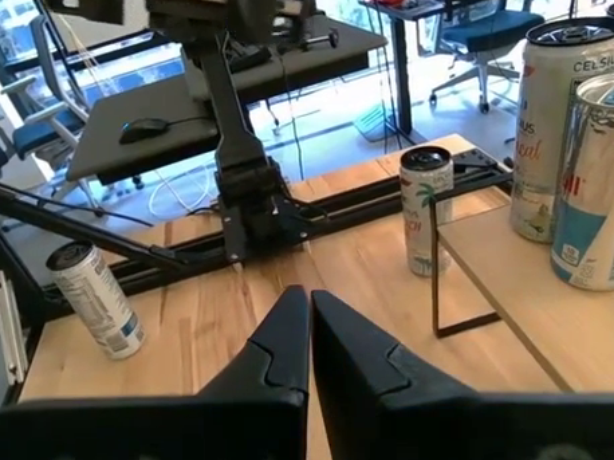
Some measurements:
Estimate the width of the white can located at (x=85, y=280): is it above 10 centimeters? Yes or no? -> no
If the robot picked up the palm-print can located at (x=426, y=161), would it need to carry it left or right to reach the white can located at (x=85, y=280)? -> left
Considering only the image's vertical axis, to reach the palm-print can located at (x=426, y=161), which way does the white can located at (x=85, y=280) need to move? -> up
